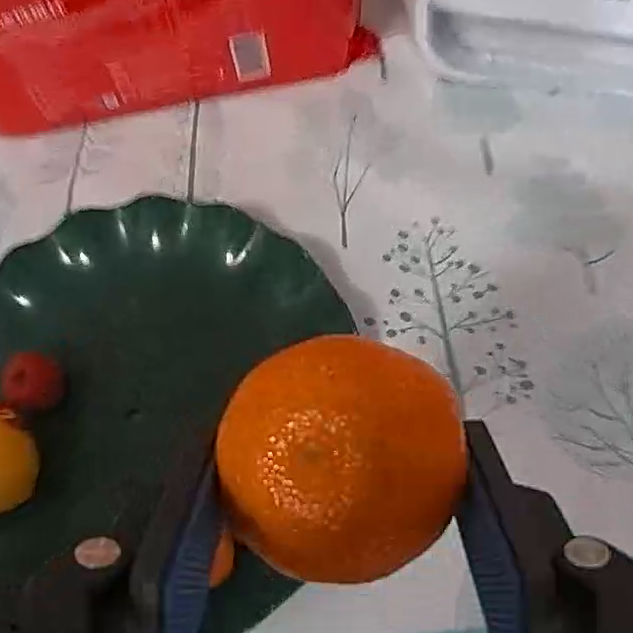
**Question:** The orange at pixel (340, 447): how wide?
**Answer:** 4.4 centimetres

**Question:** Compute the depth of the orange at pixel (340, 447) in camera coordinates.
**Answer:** 9.9 centimetres

